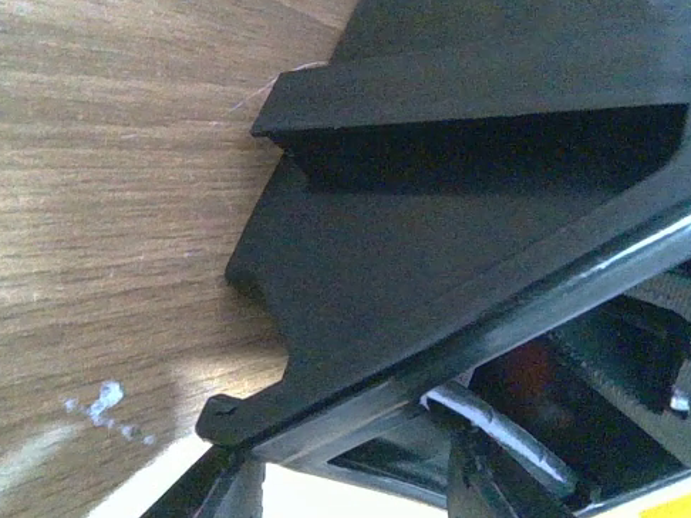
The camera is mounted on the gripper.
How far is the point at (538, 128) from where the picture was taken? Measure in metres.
0.066 metres
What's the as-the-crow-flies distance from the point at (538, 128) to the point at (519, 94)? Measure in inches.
0.2 inches
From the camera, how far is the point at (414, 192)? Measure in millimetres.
77 millimetres
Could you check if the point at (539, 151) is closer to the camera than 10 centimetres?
yes
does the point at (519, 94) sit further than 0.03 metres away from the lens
yes
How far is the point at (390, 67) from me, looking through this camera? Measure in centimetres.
8.4 centimetres
